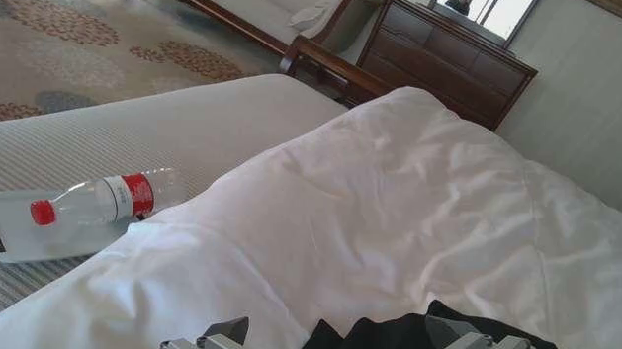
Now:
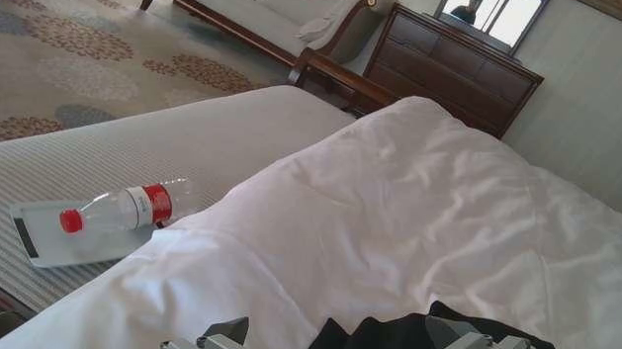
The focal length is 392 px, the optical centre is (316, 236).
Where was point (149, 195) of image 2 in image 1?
[129, 185]
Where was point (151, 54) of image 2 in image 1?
[138, 40]
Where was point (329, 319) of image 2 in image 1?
[321, 321]
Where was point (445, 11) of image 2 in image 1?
[439, 1]
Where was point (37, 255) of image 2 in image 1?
[4, 250]
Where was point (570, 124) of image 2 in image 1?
[562, 118]
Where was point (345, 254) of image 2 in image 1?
[338, 250]
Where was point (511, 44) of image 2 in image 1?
[505, 37]
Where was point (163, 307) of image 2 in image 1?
[134, 311]
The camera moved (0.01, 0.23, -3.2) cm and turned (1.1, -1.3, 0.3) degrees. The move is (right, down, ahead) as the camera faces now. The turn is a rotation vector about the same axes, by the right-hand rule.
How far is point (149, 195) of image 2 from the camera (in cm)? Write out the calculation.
Same point in image 1: (129, 185)
Lens distortion: small
Corrected for the turn = (129, 185) rotated by (-1.1, 1.3, -0.3) degrees = (140, 194)
Disparity in x = 140 − 149 = -9 px, too small to triangulate
Estimated depth ≈ 60.0 cm
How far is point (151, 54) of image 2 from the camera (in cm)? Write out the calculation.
Same point in image 1: (138, 40)
Lens distortion: small
Corrected for the turn = (138, 40) rotated by (-1.1, 1.3, -0.3) degrees = (149, 52)
Disparity in x = 149 − 151 = -2 px, too small to triangulate
Estimated depth ≈ 251.5 cm
